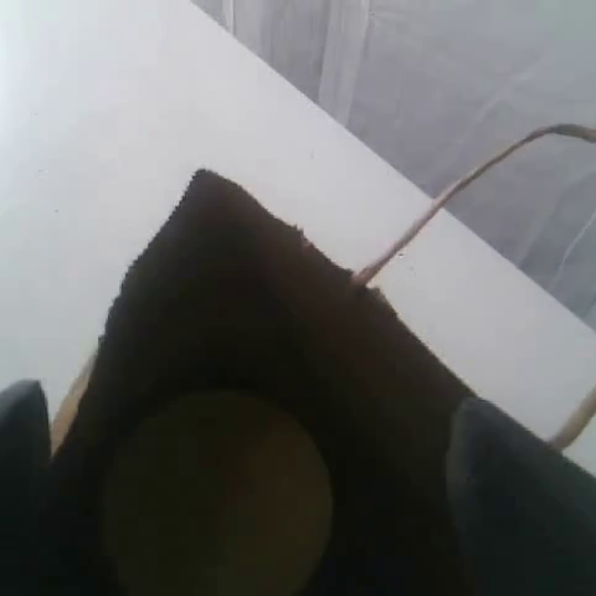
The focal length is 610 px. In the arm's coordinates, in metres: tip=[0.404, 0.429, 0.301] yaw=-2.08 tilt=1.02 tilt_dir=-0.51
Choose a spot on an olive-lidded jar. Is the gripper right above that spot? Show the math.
Olive-lidded jar: pixel (217, 497)
Spot straight below the gripper: (244, 581)
Gap right in the image ≈ -0.011 m
Gap up in the image ≈ 0.030 m
Image right, in the arm's axes = (cos(yaw), sin(yaw)) = (cos(-2.08), sin(-2.08)) = (-0.487, -0.873)
Image up, in the arm's axes = (-sin(yaw), cos(yaw)) = (0.873, -0.487)
Move = gap right × image right + gap up × image up = -0.011 × (-0.487, -0.873) + 0.030 × (0.873, -0.487) = (0.032, -0.005) m
New position = tip + move = (0.404, 0.429) + (0.032, -0.005) = (0.436, 0.424) m
Length of the move = √(0.032² + (-0.005)²) = 0.032 m
Lined up (within 0.02 m)? 0.032 ≥ 0.02, so no
